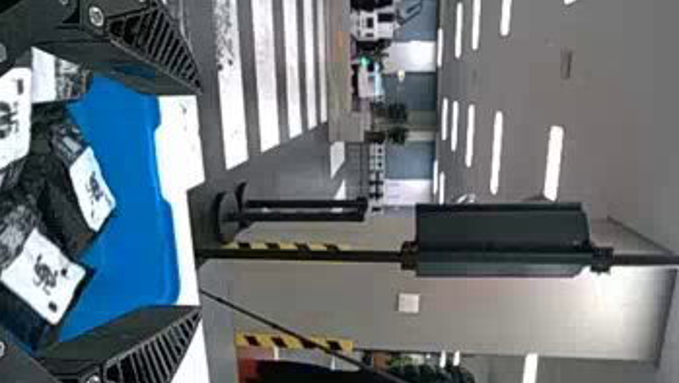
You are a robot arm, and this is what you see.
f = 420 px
- estimated 3D distance, the surface at (158,240) to the surface at (308,55): 16 feet
- camera-to-surface at (220,117) distance: 9 feet
- range to the surface at (553,199): 14 feet
